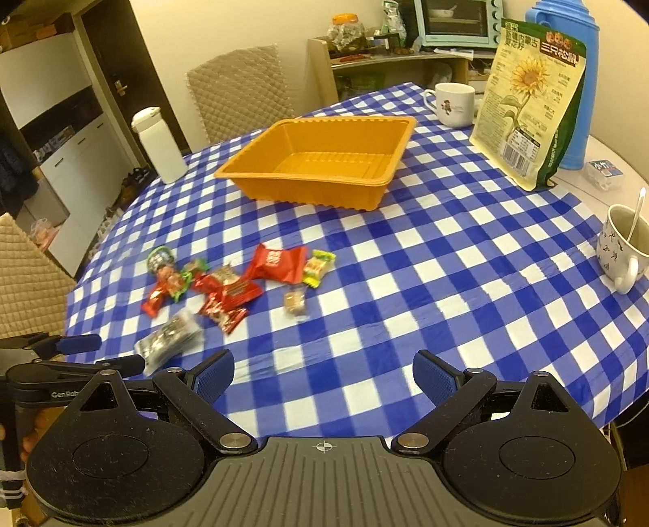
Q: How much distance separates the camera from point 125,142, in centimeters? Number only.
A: 246
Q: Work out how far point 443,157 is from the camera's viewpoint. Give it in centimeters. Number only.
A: 46
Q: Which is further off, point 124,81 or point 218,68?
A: point 124,81
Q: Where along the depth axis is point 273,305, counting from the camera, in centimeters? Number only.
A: 33
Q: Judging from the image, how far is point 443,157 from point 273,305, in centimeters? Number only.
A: 37
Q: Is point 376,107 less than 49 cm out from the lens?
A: No.
